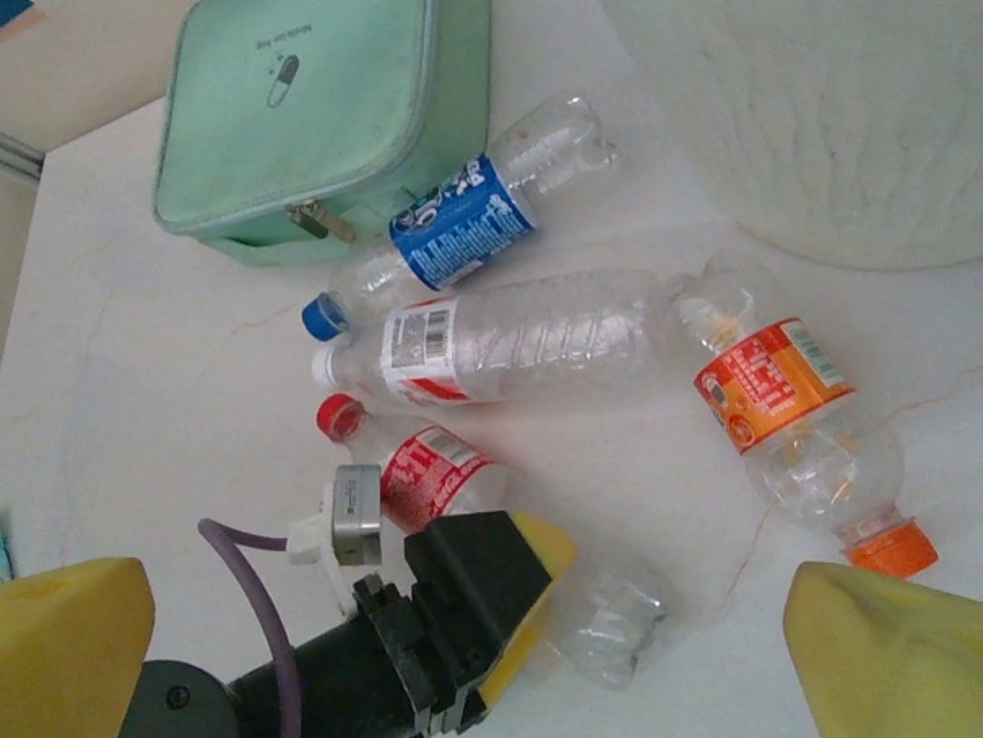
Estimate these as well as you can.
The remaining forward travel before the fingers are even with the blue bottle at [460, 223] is 31.1 centimeters.
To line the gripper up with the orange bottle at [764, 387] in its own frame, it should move 12.8 centimeters right and 6.1 centimeters down.
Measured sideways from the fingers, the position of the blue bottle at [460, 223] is 0.4 centimeters left.
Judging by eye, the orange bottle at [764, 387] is 27.5 centimeters from the camera.
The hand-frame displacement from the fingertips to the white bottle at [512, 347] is 2.4 centimeters right, 7.5 centimeters down and 24.2 centimeters forward.
